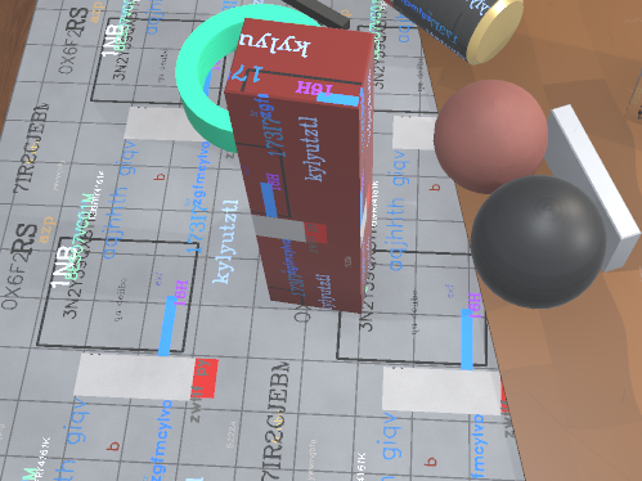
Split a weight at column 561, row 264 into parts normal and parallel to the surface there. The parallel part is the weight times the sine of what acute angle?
about 48°
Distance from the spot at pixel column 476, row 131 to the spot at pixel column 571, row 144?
about 6.0 cm
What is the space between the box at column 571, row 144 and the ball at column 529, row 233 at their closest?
about 0.5 cm
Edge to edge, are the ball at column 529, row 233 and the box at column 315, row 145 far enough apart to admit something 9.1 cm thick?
no
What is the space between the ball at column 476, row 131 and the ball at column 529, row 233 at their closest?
about 0.5 cm
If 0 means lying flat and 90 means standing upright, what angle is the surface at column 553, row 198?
about 12°
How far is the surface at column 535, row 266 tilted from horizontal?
about 50°
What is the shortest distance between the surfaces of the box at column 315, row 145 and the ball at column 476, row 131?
about 5.9 cm
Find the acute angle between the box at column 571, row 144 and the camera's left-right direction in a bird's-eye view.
about 72°
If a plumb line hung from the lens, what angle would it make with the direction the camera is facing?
about 28°
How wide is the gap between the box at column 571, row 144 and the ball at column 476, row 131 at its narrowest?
about 0.5 cm
